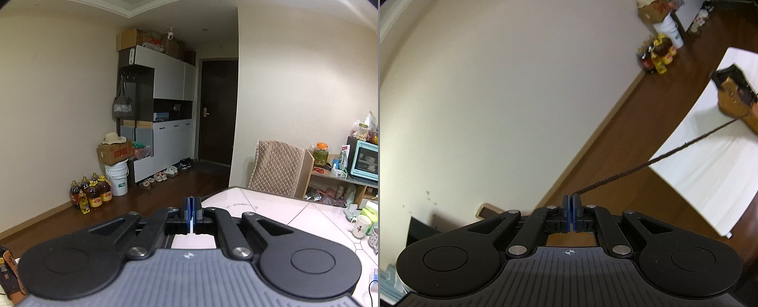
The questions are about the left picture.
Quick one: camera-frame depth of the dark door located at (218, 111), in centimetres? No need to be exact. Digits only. 293
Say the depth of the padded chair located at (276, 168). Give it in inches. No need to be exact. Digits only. 49
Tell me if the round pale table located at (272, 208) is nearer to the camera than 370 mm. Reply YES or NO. NO
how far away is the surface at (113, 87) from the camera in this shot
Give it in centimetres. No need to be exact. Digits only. 192
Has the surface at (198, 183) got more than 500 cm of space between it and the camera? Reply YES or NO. NO
